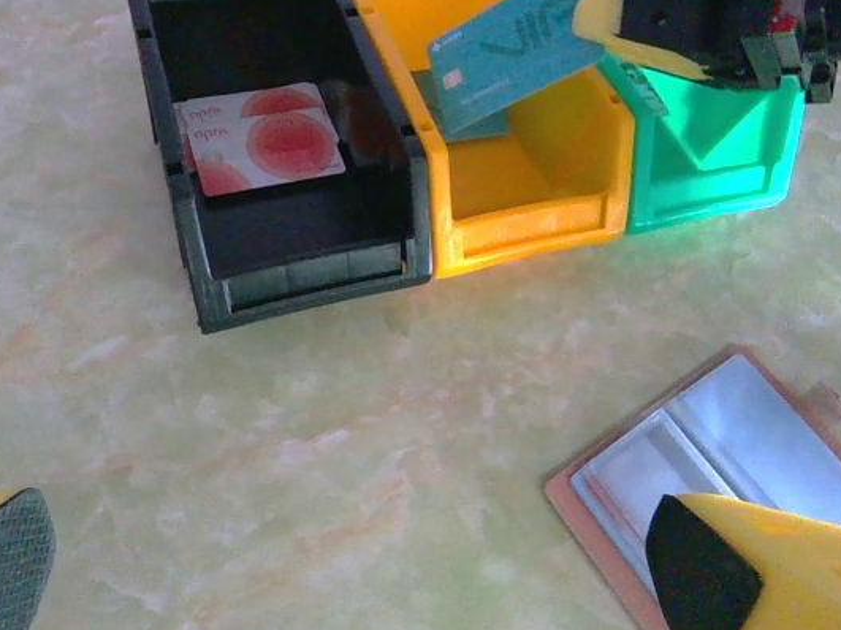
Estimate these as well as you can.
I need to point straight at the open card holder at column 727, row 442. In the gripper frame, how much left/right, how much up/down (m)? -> 0.194m right / 0.152m down
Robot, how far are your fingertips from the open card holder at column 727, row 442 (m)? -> 0.302m
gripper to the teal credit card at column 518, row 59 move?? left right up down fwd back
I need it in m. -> 0.081m right / 0.023m up / 0.259m forward
